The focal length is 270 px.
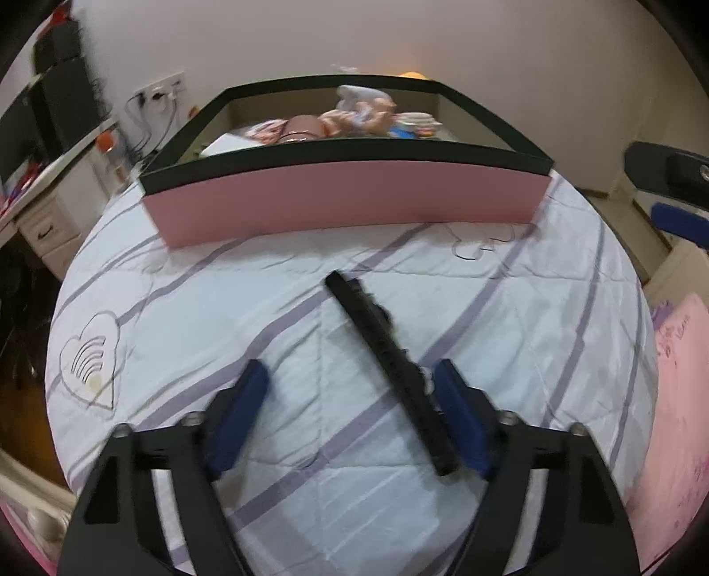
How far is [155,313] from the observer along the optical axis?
0.127 metres

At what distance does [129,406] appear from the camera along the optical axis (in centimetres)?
9.4

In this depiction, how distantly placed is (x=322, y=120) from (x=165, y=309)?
176 mm

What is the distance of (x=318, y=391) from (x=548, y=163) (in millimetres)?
209

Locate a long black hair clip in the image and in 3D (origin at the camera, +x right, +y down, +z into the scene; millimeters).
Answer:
[390,363], at (17, 29, 107)

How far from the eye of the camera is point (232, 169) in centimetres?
12.9

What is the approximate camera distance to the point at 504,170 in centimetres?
14.6

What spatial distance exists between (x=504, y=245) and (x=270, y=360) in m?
0.162

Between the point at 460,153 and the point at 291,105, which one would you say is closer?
the point at 460,153

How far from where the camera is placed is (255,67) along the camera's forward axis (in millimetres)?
755

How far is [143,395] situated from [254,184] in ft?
0.418

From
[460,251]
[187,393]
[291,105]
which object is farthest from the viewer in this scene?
[291,105]

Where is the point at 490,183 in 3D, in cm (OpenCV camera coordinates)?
(9.5, -7.2, 15.3)

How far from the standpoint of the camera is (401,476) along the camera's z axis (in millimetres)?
87

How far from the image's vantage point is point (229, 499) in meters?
0.077

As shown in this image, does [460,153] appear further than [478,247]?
No

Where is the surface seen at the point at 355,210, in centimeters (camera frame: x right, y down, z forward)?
(0.5, -5.0, 16.3)

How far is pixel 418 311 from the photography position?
0.133 m
